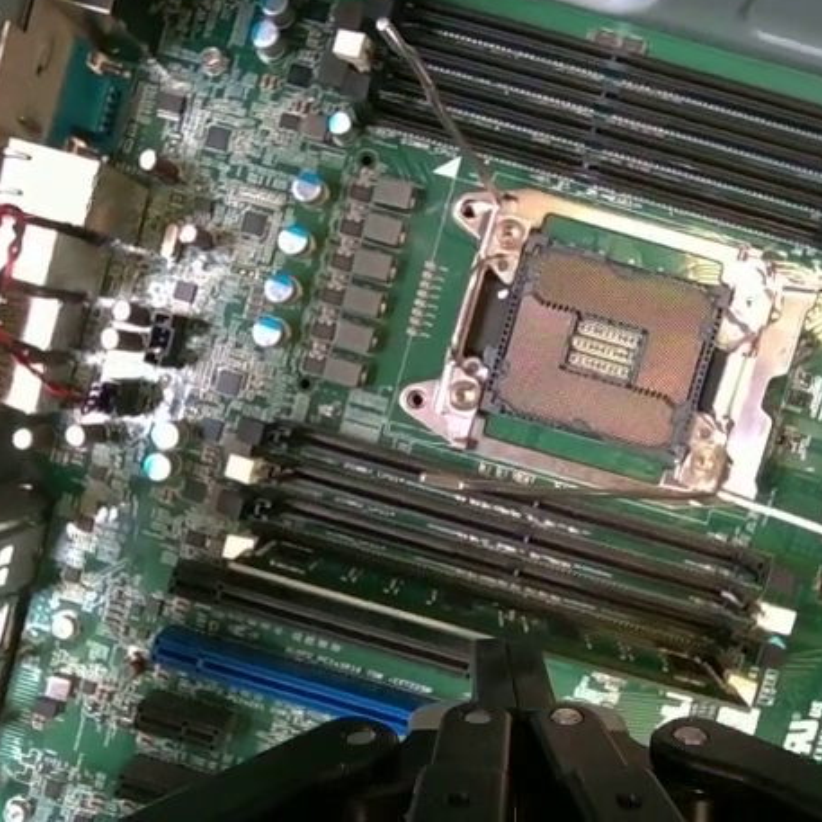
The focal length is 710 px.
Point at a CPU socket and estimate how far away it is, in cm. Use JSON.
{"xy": [608, 346], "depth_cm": 20.2}
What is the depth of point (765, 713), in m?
0.205
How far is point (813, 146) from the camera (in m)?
0.195
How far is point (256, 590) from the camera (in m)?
0.198
